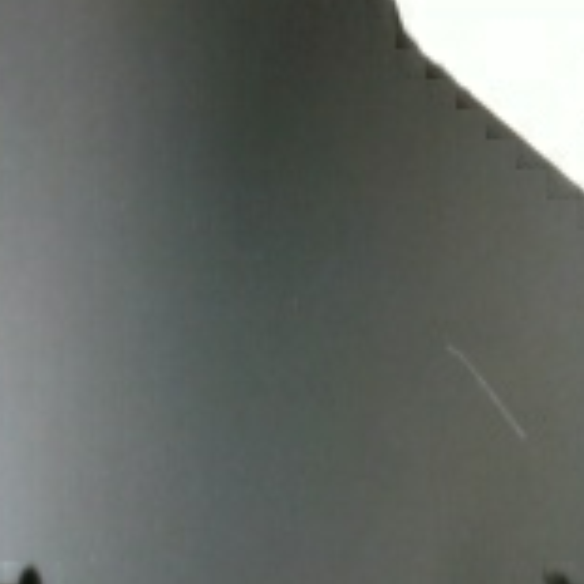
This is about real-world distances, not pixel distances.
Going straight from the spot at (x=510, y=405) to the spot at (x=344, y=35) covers 7 cm.
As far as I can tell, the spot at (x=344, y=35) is 15 cm from the camera.
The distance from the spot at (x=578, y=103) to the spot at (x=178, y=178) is 10 cm.
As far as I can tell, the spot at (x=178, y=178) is 14 cm from the camera.
